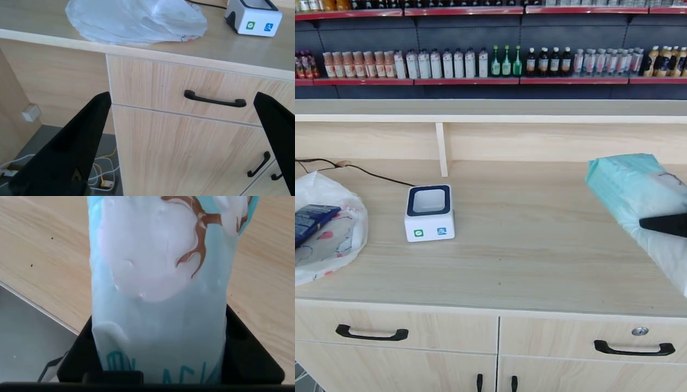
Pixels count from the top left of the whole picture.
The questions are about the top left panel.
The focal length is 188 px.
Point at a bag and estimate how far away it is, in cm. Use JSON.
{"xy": [136, 22], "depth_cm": 32.9}
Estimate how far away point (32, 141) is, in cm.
132.9
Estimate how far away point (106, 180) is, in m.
1.184
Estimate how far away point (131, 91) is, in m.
0.418
